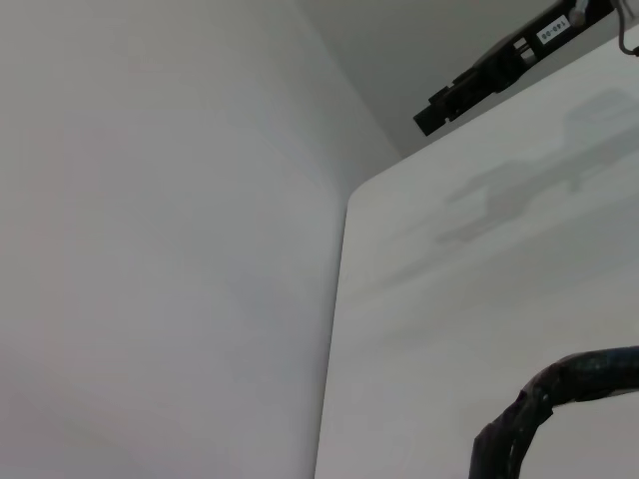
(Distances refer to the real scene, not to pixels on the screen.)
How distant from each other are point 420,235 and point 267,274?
0.177 m

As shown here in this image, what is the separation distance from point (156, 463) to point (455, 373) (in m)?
0.233

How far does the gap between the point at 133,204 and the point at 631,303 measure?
0.357 m

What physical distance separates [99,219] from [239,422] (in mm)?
180

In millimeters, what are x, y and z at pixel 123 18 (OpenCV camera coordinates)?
(-166, -196, 537)

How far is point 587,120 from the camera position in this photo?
59.5cm

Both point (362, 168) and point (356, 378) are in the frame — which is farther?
point (362, 168)

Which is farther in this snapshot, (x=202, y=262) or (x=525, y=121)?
(x=525, y=121)

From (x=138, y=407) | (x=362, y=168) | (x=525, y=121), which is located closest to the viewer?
(x=138, y=407)

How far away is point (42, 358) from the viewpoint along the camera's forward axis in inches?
13.19

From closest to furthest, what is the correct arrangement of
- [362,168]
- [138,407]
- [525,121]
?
1. [138,407]
2. [525,121]
3. [362,168]

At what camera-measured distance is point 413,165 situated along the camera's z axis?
2.549 feet

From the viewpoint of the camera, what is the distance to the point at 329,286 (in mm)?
682

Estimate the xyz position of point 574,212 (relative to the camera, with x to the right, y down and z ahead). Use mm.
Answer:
(220, -25, 515)

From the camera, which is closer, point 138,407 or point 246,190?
point 138,407

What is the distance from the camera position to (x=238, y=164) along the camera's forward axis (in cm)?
61.5

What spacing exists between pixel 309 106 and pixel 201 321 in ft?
1.502

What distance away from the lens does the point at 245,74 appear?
70.9 cm

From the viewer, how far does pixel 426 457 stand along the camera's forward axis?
0.436 metres

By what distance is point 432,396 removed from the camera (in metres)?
0.474

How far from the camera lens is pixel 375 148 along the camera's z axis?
98.6 centimetres

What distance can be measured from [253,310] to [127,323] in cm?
15.0

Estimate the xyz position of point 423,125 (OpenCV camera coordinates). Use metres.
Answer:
(0.089, -0.094, 0.488)
